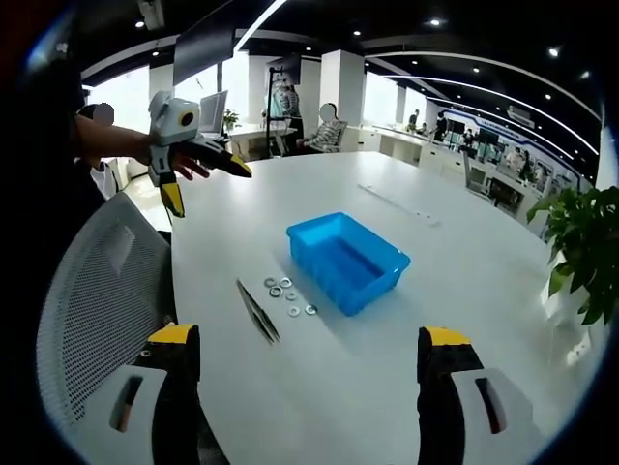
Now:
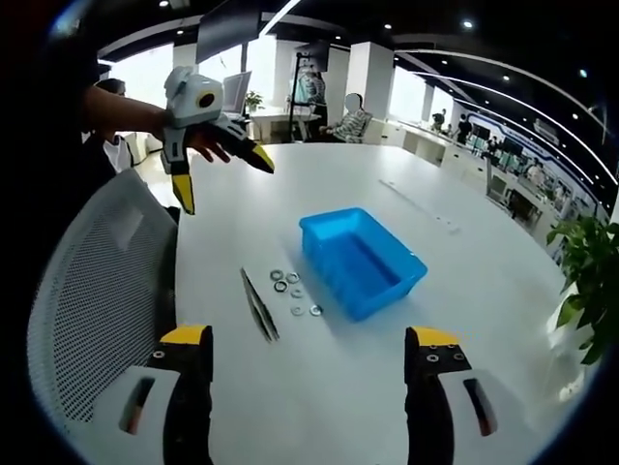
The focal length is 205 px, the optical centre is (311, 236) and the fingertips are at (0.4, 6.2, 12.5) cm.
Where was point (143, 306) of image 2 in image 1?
[144, 326]
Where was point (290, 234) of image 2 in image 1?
[279, 243]
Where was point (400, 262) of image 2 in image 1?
[385, 258]
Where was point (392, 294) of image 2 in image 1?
[379, 287]
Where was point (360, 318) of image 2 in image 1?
[352, 313]
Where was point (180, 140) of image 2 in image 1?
[165, 156]
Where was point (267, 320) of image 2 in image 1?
[267, 323]
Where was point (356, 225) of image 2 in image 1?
[340, 229]
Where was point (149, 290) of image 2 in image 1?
[149, 309]
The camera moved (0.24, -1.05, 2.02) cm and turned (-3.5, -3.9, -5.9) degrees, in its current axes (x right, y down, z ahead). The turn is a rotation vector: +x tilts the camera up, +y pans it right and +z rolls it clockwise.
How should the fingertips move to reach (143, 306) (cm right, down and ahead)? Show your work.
Same point in image 1: (144, 326)
Lens distortion: too large to triangulate
Depth by eye ≈ 19.1 cm
Right of the camera ≈ -22.1 cm
Down from the camera ≈ 9.2 cm
From the fingertips = (right, down, depth) − fingertips = (-22.1, 9.2, 19.1) − (0.4, 6.2, 12.5) = (-22.5, 3.0, 6.6) cm
Would the fingertips close on that exact spot? no
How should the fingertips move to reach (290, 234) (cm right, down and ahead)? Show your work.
Same point in image 1: (279, 243)
Lens distortion: small
Corrected for the turn = (279, 243) rotated by (3.5, 3.9, 5.9) degrees = (293, 228)
Disparity in y = 228 − 234 = -6 px, too small to triangulate
Depth by eye ≈ 36.2 cm
Right of the camera = (x − centre x) × depth ÷ focal length = (290 − 311) × 36.2 ÷ 205 = -3.7 cm
Down from the camera = (y − centre y) × depth ÷ focal length = (234 − 236) × 36.2 ÷ 205 = -0.4 cm
From the fingertips = (right, down, depth) − fingertips = (-3.7, -0.4, 36.2) − (0.4, 6.2, 12.5) = (-4.1, -6.6, 23.7) cm
Would the fingertips close on that exact spot? no
